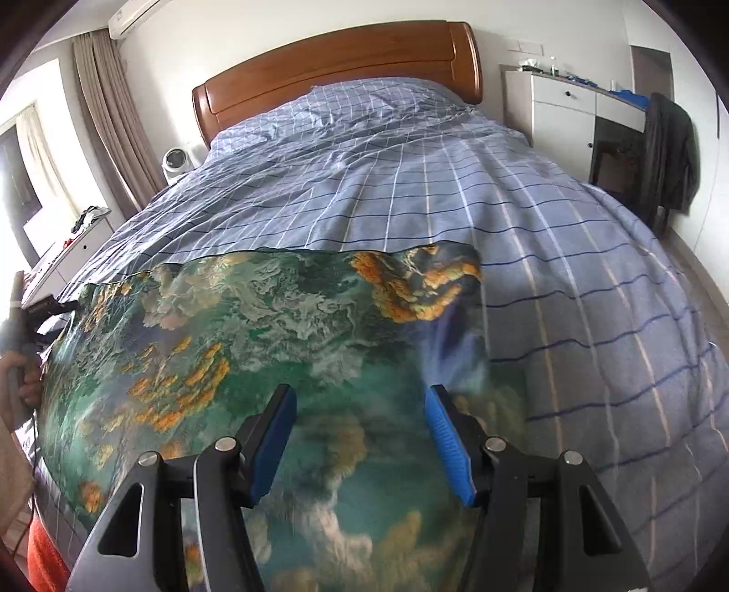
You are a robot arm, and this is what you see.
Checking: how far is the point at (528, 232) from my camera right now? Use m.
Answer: 0.242 m
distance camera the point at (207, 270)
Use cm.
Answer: 22.2 cm
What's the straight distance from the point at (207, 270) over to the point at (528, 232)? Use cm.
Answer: 31.4 cm
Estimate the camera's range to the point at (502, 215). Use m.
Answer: 0.270 m
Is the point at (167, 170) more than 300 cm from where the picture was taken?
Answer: No
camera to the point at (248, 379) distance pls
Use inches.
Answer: 5.8 in
